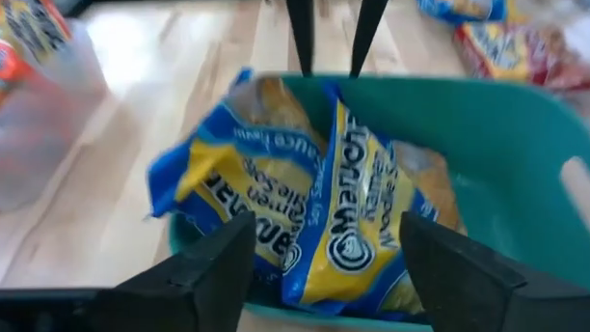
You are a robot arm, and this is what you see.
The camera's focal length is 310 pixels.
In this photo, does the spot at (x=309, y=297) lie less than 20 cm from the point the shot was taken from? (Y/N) Y
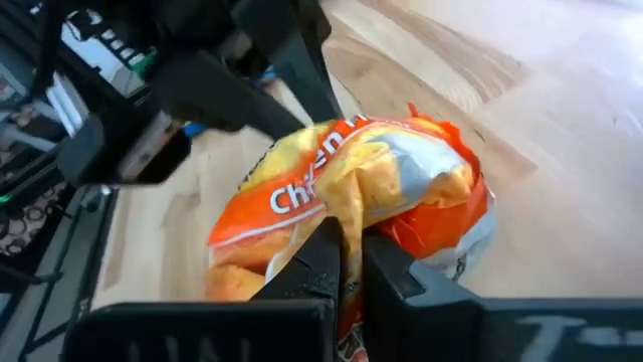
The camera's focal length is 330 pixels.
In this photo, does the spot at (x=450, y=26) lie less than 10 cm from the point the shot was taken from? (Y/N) N
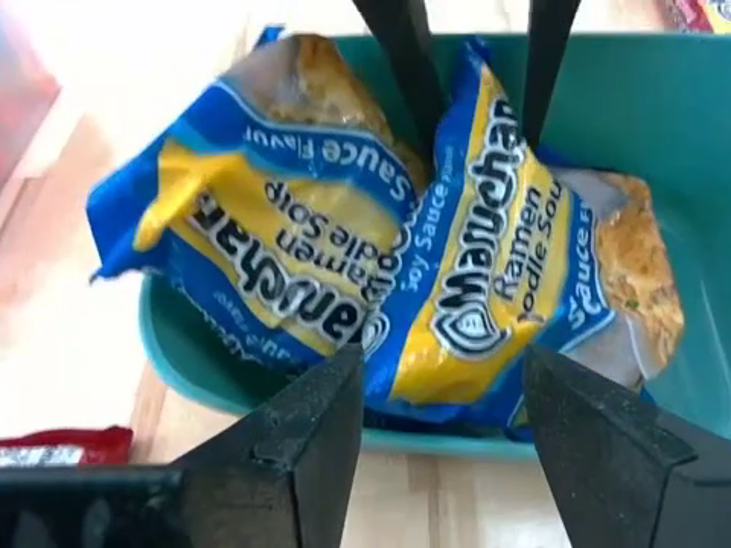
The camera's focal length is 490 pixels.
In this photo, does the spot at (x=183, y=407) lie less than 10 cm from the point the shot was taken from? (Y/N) N
